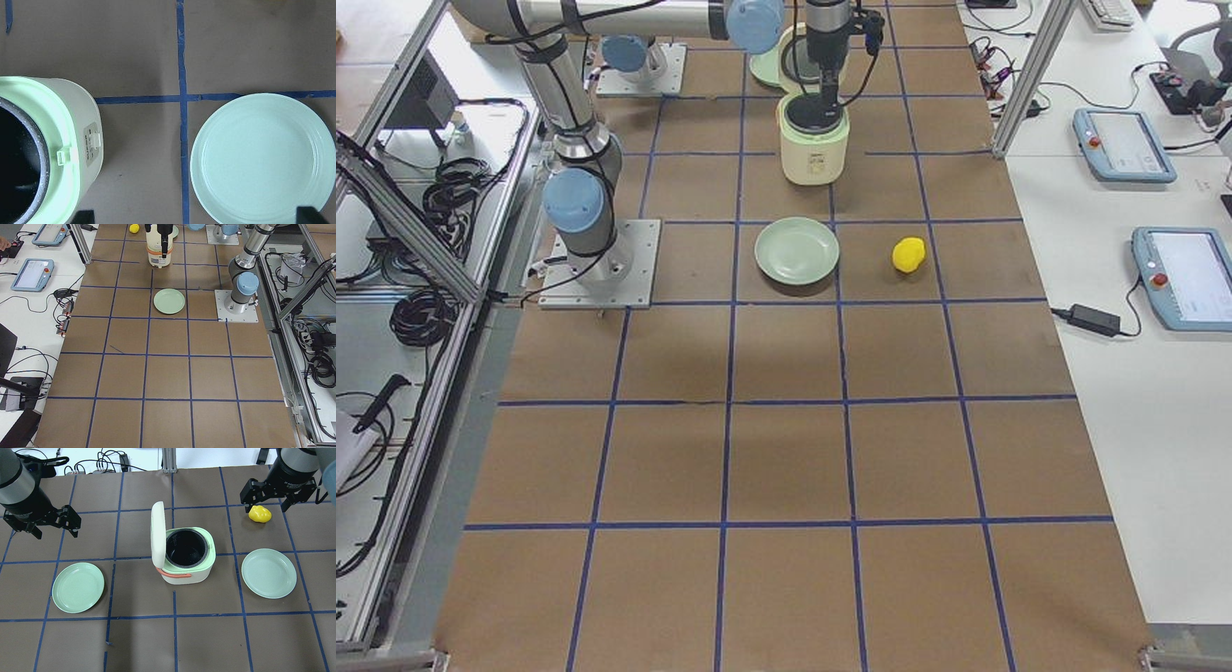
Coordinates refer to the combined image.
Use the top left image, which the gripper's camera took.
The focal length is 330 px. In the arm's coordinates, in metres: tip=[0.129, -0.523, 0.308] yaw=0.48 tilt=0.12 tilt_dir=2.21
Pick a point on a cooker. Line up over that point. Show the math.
Cooker: at (76, 139)
Where the gripper would land: (182, 136)
Offset right in the picture ≈ -0.104 m
Offset up in the picture ≈ 0.018 m
Picture right, in the arm's axes = (cos(yaw), sin(yaw)) = (cos(0.48), sin(0.48)) = (0.887, 0.462)
Picture up, in the arm's axes = (-sin(yaw), cos(yaw)) = (-0.462, 0.887)
Move = offset right × picture right + offset up × picture up = -0.104 × (0.887, 0.462) + 0.018 × (-0.462, 0.887) = (-0.101, -0.032) m
Goal = tip + move = (0.129, -0.523) + (-0.101, -0.032) = (0.028, -0.555) m
Length of the move = √((-0.101)² + (-0.032)²) = 0.106 m
Lined up to begin with (within 0.02 m)? 0.106 ≥ 0.02, so no
